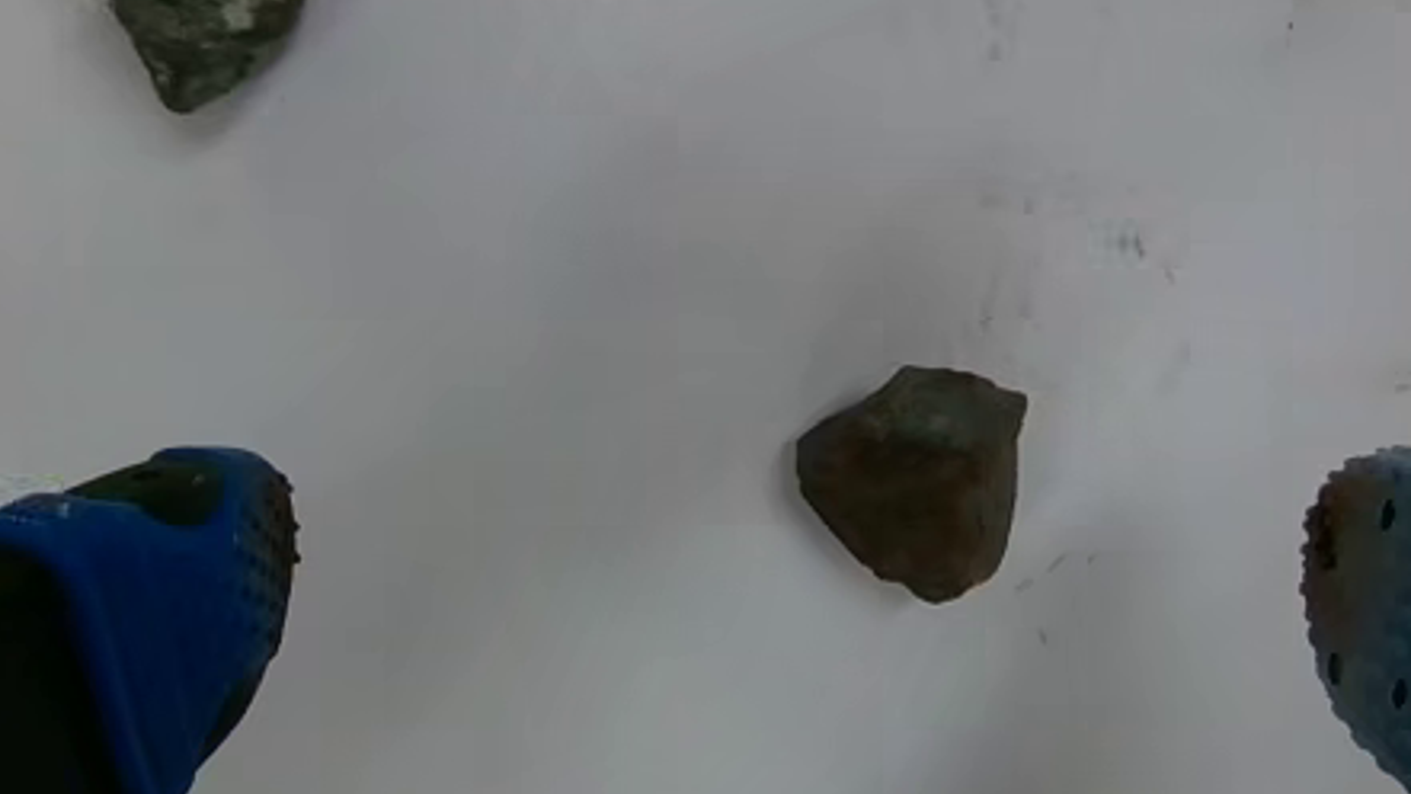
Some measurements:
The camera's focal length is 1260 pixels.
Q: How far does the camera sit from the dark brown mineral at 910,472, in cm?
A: I'd say 13.2 cm.
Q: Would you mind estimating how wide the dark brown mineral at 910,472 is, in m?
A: Looks like 0.024 m.
